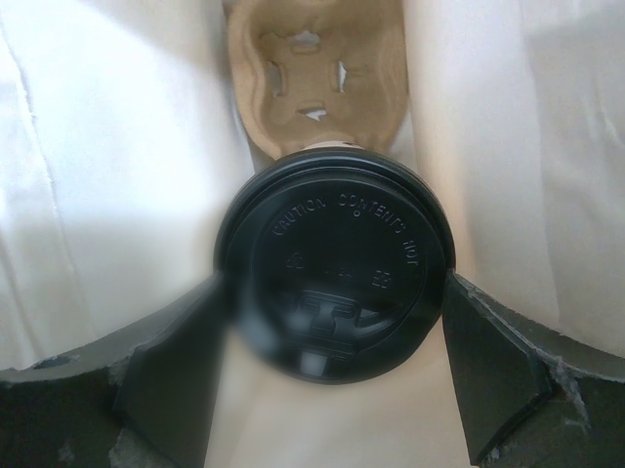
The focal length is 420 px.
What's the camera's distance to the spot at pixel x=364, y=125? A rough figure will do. 21 cm
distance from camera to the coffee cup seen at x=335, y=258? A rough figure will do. 14 cm
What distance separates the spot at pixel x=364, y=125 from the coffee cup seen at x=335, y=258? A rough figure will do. 9 cm
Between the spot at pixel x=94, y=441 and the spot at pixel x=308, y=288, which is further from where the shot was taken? the spot at pixel x=308, y=288
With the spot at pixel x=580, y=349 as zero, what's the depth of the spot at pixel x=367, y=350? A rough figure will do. 7 cm
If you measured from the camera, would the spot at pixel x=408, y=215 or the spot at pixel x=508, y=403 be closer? the spot at pixel x=508, y=403
